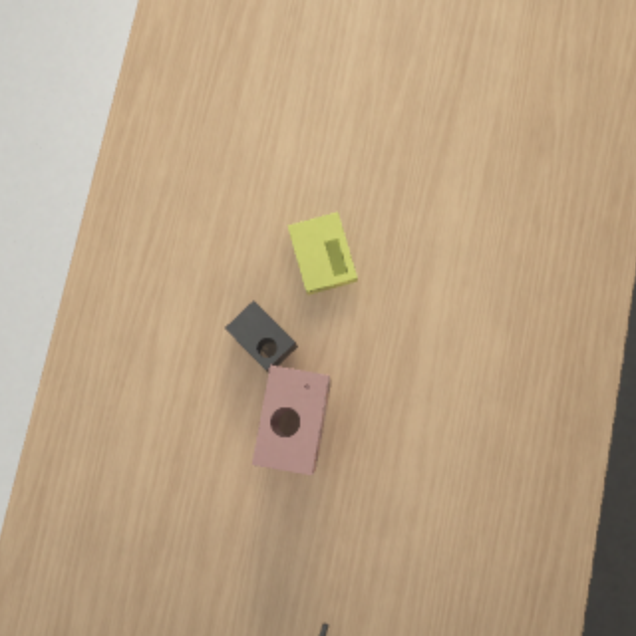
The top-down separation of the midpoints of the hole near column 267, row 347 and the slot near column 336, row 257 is 4.7 inches.
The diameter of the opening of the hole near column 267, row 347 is 0.8 inches.
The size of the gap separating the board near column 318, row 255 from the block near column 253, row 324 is 1.8 inches.
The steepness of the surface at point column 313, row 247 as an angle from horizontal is 0 degrees.
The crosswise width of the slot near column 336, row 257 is 0.6 inches.
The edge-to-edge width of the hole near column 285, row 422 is 1.1 inches.
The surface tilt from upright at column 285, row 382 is 90 degrees.
